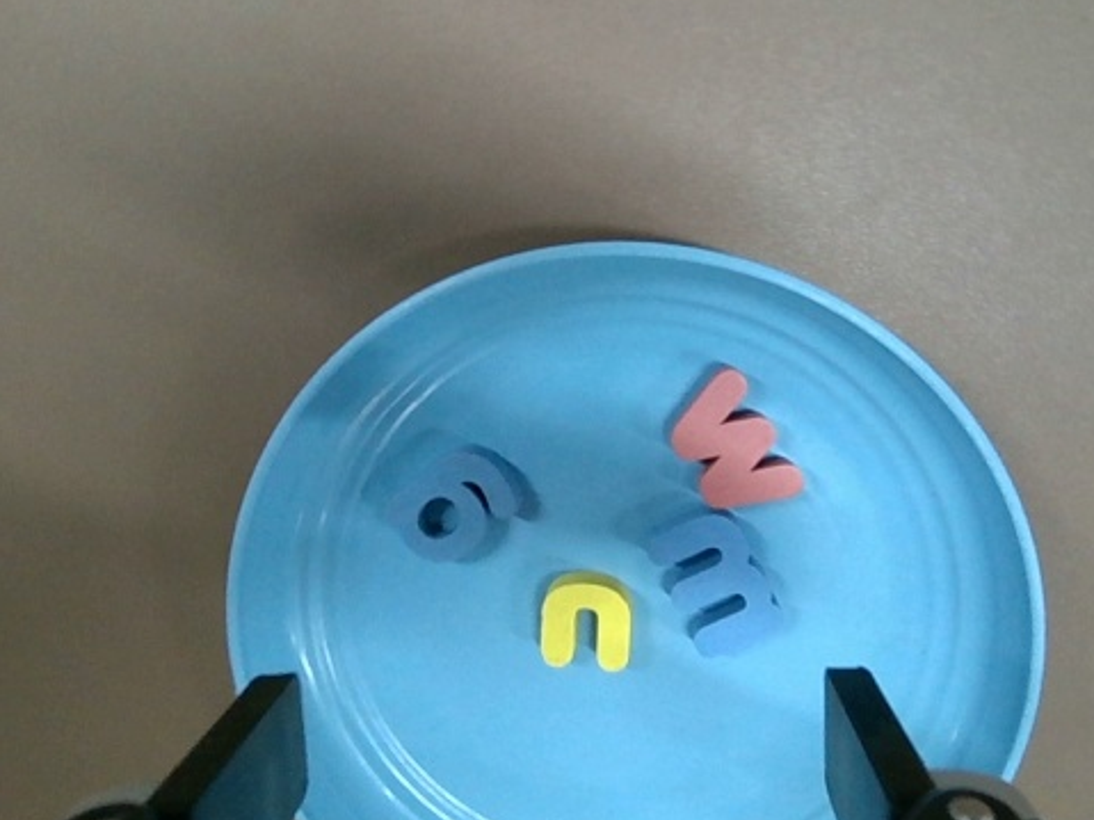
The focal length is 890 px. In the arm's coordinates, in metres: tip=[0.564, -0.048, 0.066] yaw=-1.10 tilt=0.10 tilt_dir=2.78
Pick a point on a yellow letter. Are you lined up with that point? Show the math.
Yellow letter: pixel (576, 595)
Going straight down, the gripper lands at: (597, 546)
Offset right in the picture ~ -0.005 m
Offset up in the picture ~ -0.011 m
Picture right, in the arm's axes = (cos(yaw), sin(yaw)) = (cos(-1.10), sin(-1.10)) = (0.454, -0.891)
Picture up, in the arm's axes = (-sin(yaw), cos(yaw)) = (0.891, 0.454)
Move = offset right * picture right + offset up * picture up = -0.005 * (0.454, -0.891) + (-0.011) * (0.891, 0.454) = (-0.012, -0.001) m
Goal = tip + move = (0.564, -0.048) + (-0.012, -0.001) = (0.552, -0.049) m
Distance to move = sqrt((-0.012)**2 + (-0.001)**2) = 0.012 m
Lined up (within 0.02 m)? 0.012 < 0.02, so yes
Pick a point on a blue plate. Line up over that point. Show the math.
Blue plate: pixel (478, 773)
Going straight down, the gripper lands at: (597, 546)
Offset right in the picture ~ -0.034 m
Offset up in the picture ~ -0.065 m
Picture right, in the arm's axes = (cos(yaw), sin(yaw)) = (cos(-1.10), sin(-1.10)) = (0.454, -0.891)
Picture up, in the arm's axes = (-sin(yaw), cos(yaw)) = (0.891, 0.454)
Move = offset right * picture right + offset up * picture up = -0.034 * (0.454, -0.891) + (-0.065) * (0.891, 0.454) = (-0.073, 0.001) m
Goal = tip + move = (0.564, -0.048) + (-0.073, 0.001) = (0.491, -0.047) m
Distance to move = sqrt((-0.073)**2 + 0.001**2) = 0.073 m
Already lined up (within 0.02 m)? 0.073 >= 0.02, so no
